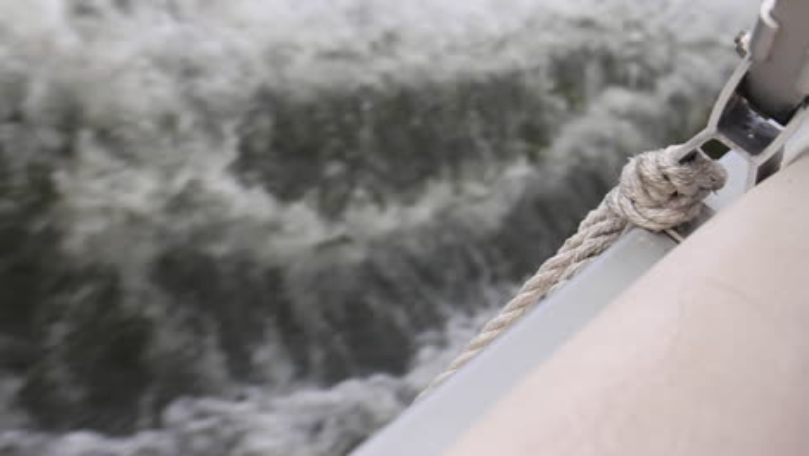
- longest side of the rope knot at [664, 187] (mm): 56
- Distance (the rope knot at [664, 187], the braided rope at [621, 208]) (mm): 25
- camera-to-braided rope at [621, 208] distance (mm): 496
